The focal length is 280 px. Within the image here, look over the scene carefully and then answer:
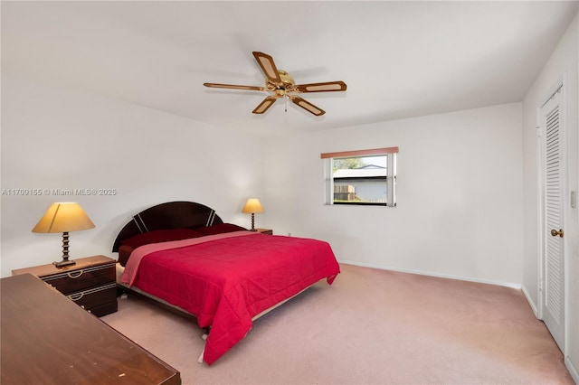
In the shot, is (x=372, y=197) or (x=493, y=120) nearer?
(x=493, y=120)

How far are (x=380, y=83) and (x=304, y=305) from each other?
2.50 meters

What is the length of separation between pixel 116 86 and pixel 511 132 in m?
4.72

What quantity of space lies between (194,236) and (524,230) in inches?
165

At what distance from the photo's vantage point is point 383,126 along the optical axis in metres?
4.43

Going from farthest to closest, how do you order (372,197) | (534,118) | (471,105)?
(372,197)
(471,105)
(534,118)

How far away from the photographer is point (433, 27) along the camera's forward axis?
195 cm

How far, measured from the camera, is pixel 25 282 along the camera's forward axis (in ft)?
4.03

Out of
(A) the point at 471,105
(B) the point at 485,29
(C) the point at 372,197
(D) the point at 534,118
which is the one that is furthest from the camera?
(C) the point at 372,197

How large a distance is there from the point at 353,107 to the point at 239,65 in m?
1.76

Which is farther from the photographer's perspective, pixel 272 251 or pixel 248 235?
pixel 248 235

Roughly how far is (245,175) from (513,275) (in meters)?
4.33

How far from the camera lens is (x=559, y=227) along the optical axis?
216cm

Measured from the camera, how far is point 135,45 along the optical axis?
2.18 meters

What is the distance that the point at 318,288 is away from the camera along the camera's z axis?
3.54 metres

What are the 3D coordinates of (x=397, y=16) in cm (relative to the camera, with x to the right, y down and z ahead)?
(71, -115, 183)

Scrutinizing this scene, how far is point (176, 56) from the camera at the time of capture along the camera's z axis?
2342mm

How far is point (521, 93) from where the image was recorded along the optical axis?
3189mm

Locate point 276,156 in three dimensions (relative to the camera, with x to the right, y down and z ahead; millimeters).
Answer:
(-261, -712, 5559)

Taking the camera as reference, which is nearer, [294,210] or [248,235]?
[248,235]

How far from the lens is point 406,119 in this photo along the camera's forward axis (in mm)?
4227

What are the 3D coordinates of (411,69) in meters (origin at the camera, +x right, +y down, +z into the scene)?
(1.12, -1.14, 2.57)

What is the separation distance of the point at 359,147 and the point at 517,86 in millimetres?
2134
